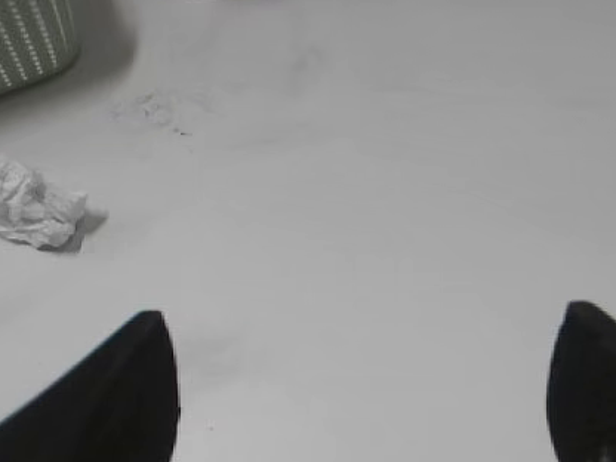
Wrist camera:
- proximity winner the surface at (304,353) vs the surface at (538,19): The surface at (304,353)
- deeper of the surface at (295,283) and the surface at (600,446): The surface at (295,283)
- less depth (the surface at (31,45) vs the surface at (246,421)): The surface at (246,421)
